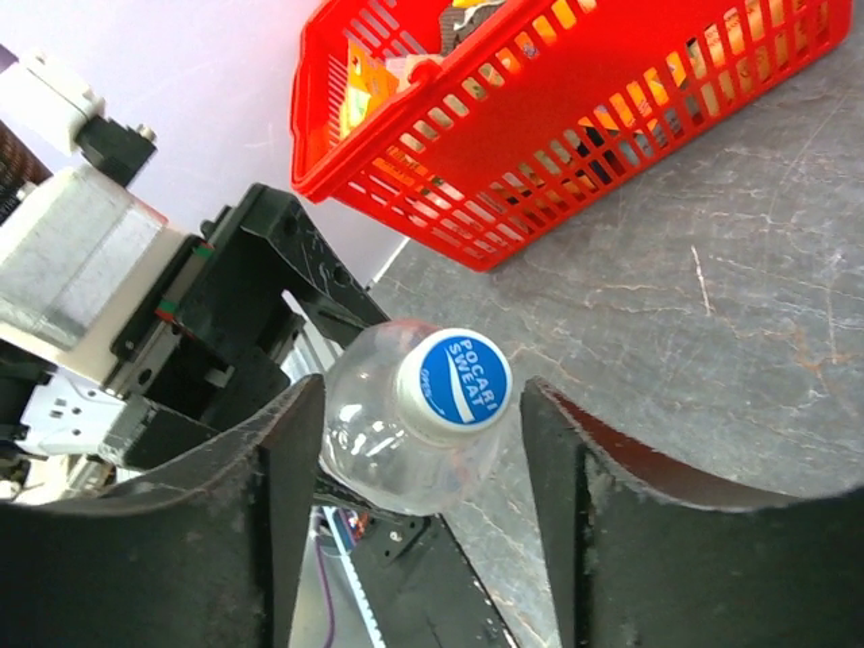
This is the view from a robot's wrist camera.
If I'm looking through this camera, how far away is the blue-labelled bottle at column 419, row 390? Answer in a sentence.
From the lens, the blue-labelled bottle at column 419, row 390 is about 138 millimeters away.

Can you estimate how wide the white cap at column 454, row 381 actually is? Answer in a sentence.
The white cap at column 454, row 381 has a width of 32 millimeters.

I'd like the distance from the camera to the white cap at column 454, row 381. Answer in a sentence.
The camera's distance to the white cap at column 454, row 381 comes out to 141 millimeters.

Give an estimate of the distance between the blue-labelled bottle at column 419, row 390 and the white cap at column 454, row 381. Answer in a sentence.
The actual distance between the blue-labelled bottle at column 419, row 390 and the white cap at column 454, row 381 is close to 10 millimeters.

